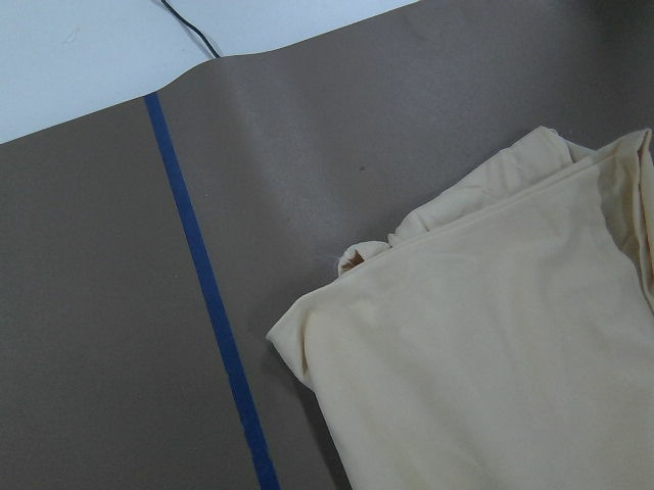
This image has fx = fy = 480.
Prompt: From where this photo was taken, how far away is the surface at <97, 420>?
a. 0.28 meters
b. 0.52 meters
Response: a

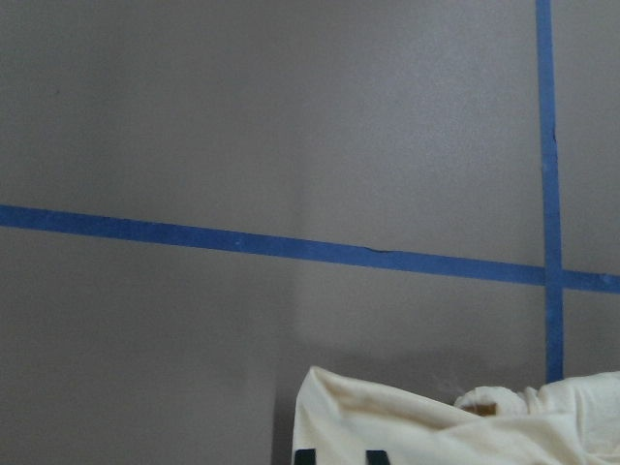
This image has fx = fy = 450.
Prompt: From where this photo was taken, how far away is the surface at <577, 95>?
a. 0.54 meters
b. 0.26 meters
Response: b

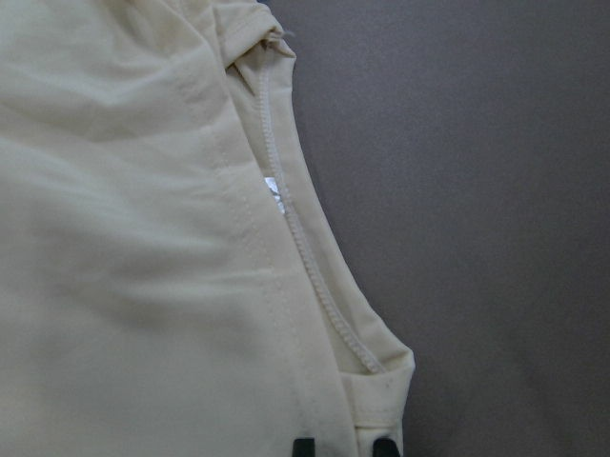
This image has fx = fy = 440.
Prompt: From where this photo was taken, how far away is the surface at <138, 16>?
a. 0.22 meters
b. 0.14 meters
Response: a

